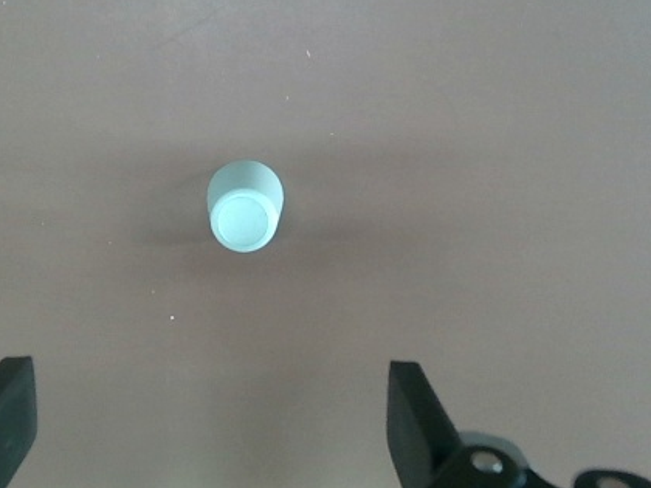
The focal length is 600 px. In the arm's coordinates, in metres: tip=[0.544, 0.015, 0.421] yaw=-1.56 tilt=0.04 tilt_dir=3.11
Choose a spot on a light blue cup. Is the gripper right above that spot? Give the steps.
Light blue cup: pixel (245, 194)
Spot straight below the gripper: (243, 153)
Offset right in the image: about 0.003 m
Offset up in the image: about -0.022 m
Image right, in the arm's axes = (cos(yaw), sin(yaw)) = (cos(-1.56), sin(-1.56)) = (0.011, -1.000)
Image up, in the arm's axes = (-sin(yaw), cos(yaw)) = (1.000, 0.011)
Move = offset right * image right + offset up * image up = 0.003 * (0.011, -1.000) + (-0.022) * (1.000, 0.011) = (-0.022, -0.003) m
Goal = tip + move = (0.544, 0.015) + (-0.022, -0.003) = (0.522, 0.012) m
Length of the move = sqrt((-0.022)^2 + (-0.003)^2) = 0.022 m
Lined up (within 0.02 m)? 0.022 >= 0.02, so no
